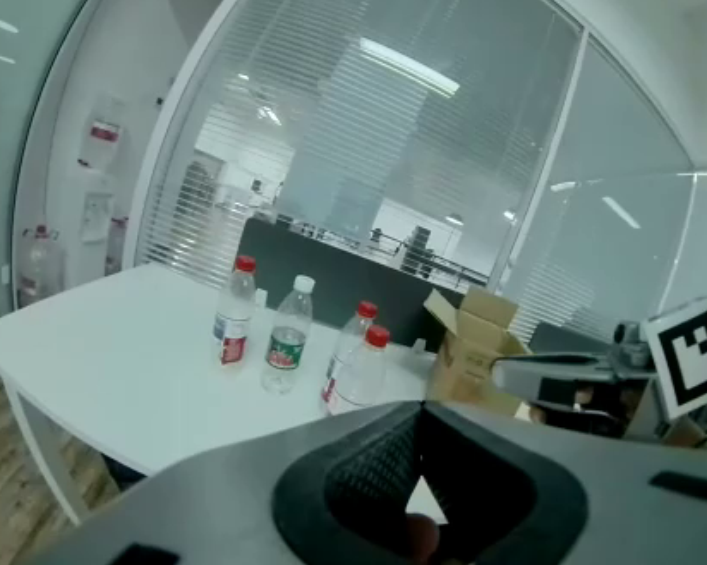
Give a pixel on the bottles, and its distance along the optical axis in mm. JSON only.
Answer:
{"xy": [362, 366], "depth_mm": 343}

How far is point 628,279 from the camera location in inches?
33.66

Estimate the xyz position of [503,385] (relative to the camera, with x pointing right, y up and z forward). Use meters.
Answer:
(0.118, -0.087, 0.179)

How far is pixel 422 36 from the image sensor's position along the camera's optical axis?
647 mm

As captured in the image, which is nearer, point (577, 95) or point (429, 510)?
point (429, 510)

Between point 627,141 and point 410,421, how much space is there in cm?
156.2

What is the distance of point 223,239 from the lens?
81.4cm

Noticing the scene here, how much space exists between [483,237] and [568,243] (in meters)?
0.412

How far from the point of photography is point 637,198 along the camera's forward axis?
754mm

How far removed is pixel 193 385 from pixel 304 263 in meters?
0.453

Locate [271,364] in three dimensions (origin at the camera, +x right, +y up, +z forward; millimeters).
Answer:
(-149, -147, 463)

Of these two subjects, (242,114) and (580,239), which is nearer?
(242,114)

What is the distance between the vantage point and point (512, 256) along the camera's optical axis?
0.812 meters

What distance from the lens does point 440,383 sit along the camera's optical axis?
504mm

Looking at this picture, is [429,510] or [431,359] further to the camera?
[431,359]

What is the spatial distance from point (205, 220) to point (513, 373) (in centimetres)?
91.2

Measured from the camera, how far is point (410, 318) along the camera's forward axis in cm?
84.2

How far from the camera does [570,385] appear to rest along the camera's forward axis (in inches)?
5.46
